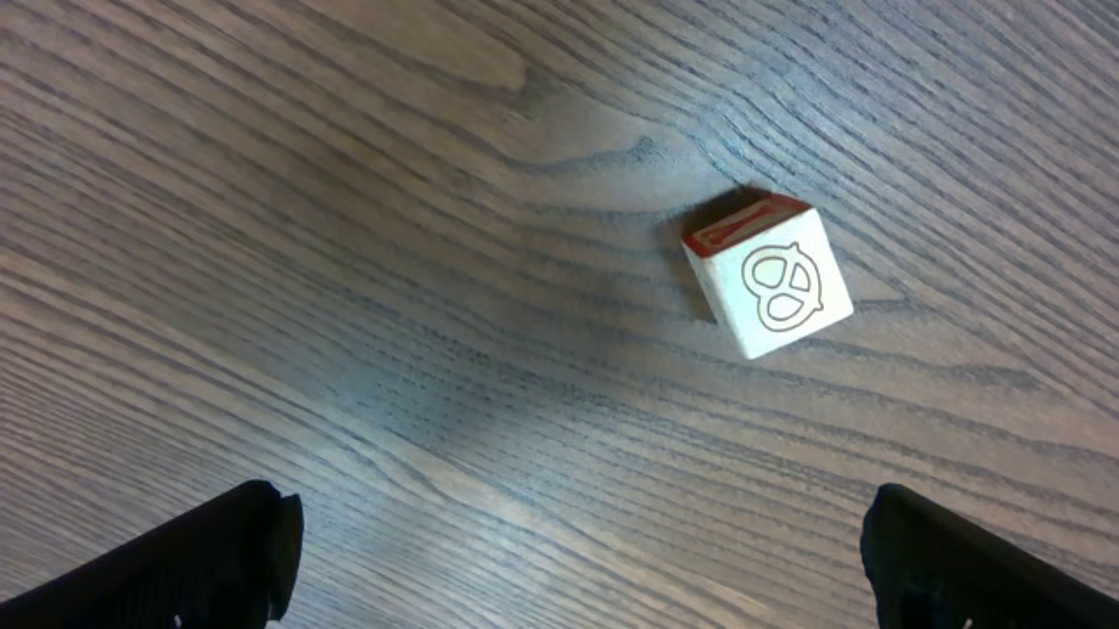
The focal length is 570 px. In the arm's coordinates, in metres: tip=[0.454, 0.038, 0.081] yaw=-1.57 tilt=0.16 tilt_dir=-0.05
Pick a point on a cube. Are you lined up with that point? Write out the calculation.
Cube: pixel (763, 259)
Where the gripper would land: (557, 343)
Gap right in the image ≈ 0.050 m
Gap up in the image ≈ 0.033 m
Image right, in the arm's axes = (cos(yaw), sin(yaw)) = (cos(-1.57), sin(-1.57)) = (0.001, -1.000)
Image up, in the arm's axes = (-sin(yaw), cos(yaw)) = (1.000, 0.001)
Move = gap right × image right + gap up × image up = 0.050 × (0.001, -1.000) + 0.033 × (1.000, 0.001) = (0.033, -0.050) m
New position = tip + move = (0.454, 0.038) + (0.033, -0.050) = (0.487, -0.012) m
Length of the move = √(0.033² + (-0.050)²) = 0.060 m
Lined up (within 0.02 m)? 0.060 ≥ 0.02, so no
